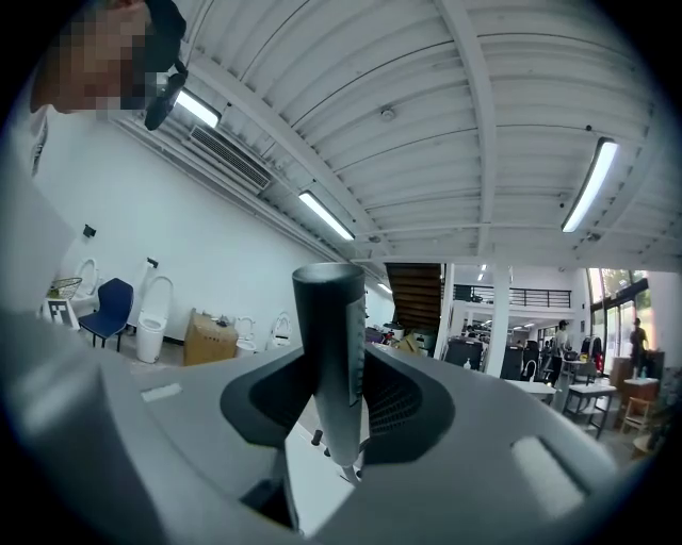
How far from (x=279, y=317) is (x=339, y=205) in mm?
2446

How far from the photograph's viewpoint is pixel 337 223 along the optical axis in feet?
7.675

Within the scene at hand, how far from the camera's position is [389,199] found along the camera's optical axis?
2.057 m

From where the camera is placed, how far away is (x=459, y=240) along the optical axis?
2361mm

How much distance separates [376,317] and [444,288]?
3.756 meters

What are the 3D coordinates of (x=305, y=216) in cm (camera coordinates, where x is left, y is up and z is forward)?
(68.9, 102.2, 307.7)

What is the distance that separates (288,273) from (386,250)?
6.869ft

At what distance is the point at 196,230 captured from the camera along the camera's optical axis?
197.9 cm

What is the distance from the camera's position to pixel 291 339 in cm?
341.7

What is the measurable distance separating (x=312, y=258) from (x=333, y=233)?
32.18 inches

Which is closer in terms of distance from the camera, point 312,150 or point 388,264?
point 312,150

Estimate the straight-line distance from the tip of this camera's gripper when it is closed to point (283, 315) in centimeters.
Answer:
342.1

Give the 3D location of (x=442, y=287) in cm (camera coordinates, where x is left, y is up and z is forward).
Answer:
(-247.8, -48.1, 349.5)

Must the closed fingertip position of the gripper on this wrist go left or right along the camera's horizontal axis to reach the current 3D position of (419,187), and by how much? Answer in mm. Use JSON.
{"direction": "right", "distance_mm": 959}

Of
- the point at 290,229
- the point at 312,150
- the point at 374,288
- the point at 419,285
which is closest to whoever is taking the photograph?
the point at 312,150

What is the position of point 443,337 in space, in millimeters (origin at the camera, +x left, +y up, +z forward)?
(-1860, -1257, 2468)

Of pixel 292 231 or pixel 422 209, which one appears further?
pixel 292 231

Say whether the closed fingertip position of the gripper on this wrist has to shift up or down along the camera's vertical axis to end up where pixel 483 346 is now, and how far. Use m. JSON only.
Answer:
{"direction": "down", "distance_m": 1.218}

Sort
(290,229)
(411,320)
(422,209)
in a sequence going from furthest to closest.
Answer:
(411,320) → (290,229) → (422,209)

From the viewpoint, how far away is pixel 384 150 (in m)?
1.390

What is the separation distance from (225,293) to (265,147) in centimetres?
230.7

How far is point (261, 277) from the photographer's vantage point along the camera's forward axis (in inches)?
113.63

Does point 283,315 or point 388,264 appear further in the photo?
point 388,264

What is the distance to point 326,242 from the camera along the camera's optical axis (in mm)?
3993

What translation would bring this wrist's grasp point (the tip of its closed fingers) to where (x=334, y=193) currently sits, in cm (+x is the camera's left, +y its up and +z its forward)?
(7.1, 102.8, 187.6)

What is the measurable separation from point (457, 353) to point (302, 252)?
362.0cm

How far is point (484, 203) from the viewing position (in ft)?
4.500
